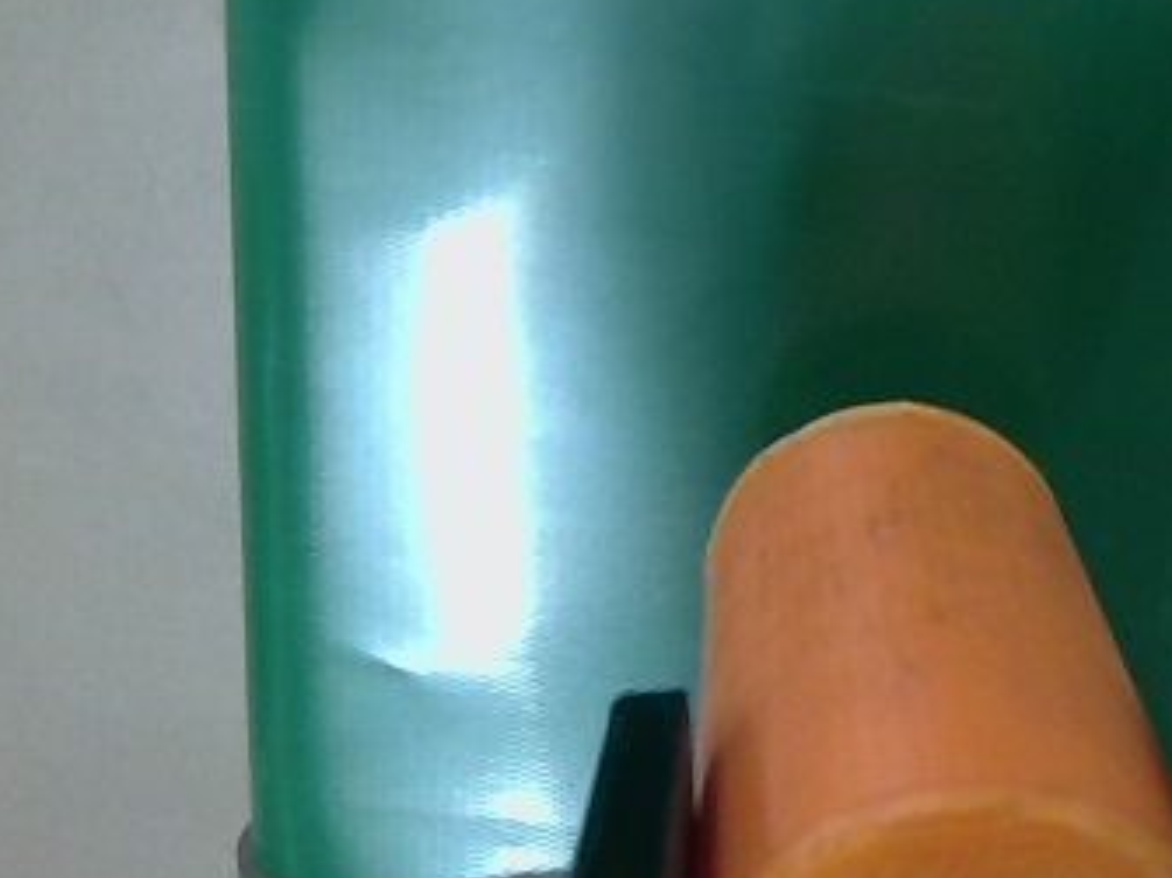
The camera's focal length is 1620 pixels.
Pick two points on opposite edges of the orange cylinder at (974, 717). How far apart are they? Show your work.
True size ~ 4.2 cm
Opposite edges: (704, 717), (1145, 717)
Size in pixels = 1145 - 704 = 441 px
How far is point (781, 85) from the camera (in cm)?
18.9
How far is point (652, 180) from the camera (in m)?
0.194
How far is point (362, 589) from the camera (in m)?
0.213
